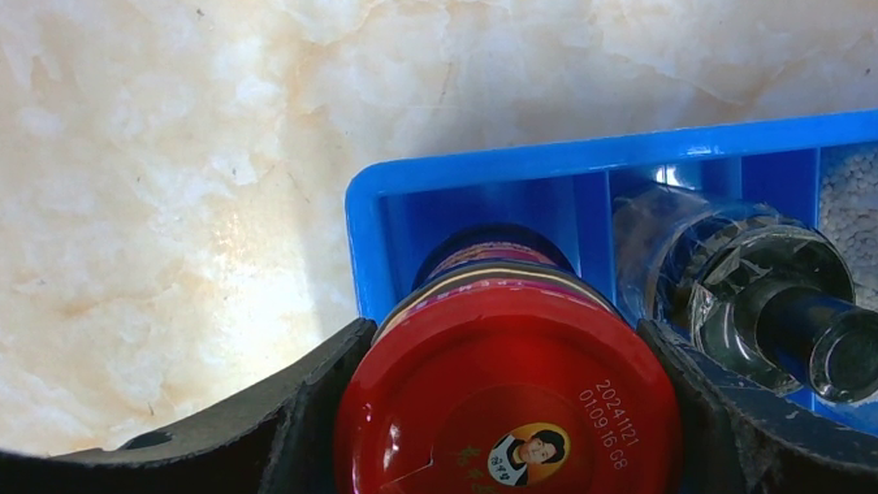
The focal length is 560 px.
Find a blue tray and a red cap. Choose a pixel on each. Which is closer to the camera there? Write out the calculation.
Blue tray: pixel (606, 164), depth ≈ 18.3 cm
Red cap: pixel (507, 437), depth ≈ 10.0 cm
Comparison: 10.0 < 18.3
Closer to the camera: red cap
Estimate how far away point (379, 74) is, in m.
0.251
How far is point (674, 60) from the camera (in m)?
0.262
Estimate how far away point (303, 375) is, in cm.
10.2
